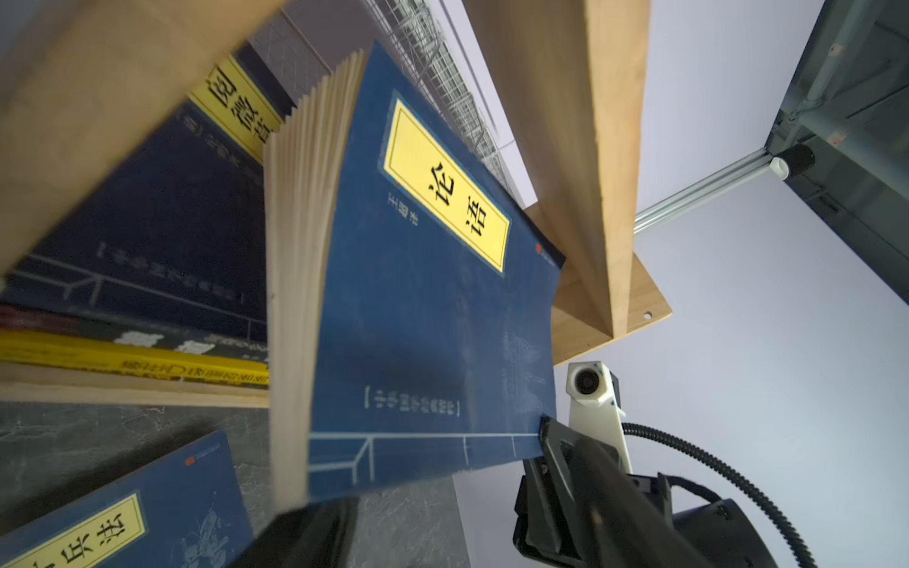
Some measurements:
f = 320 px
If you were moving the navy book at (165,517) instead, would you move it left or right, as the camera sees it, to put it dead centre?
right
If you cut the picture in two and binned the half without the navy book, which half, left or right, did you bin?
right
